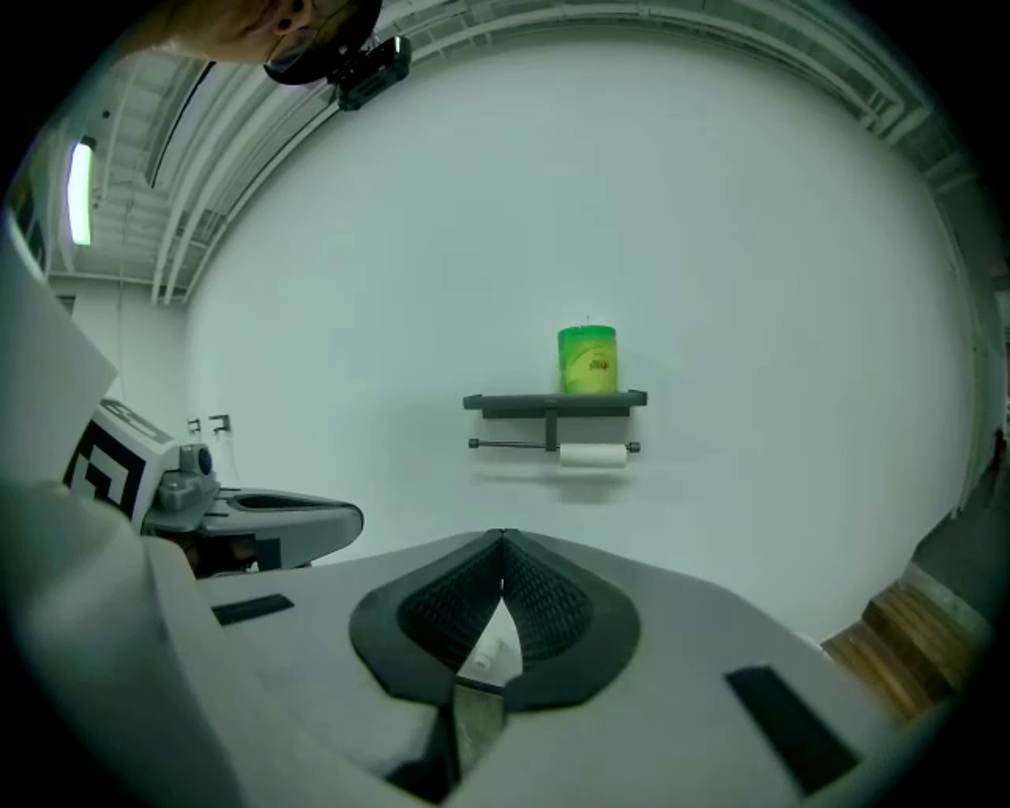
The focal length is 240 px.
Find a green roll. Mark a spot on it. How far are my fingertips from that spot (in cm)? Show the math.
Where the fingertips would meet: at (489, 515), depth ≈ 10.7 cm
Green roll: at (587, 359), depth ≈ 33.7 cm
Ahead = object depth - fingertip depth = 33.7 - 10.7 = 23.0 cm
Right of the fingertips ≈ 13.1 cm
Down from the fingertips ≈ -11.9 cm
Total distance = sqrt(ahead^2 + right^2 + down^2) = sqrt(23.0^2 + 13.1^2 + (-11.9)^2) = 29.0 cm
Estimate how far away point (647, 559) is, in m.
0.41
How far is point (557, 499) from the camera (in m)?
0.45
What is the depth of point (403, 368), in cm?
52.9
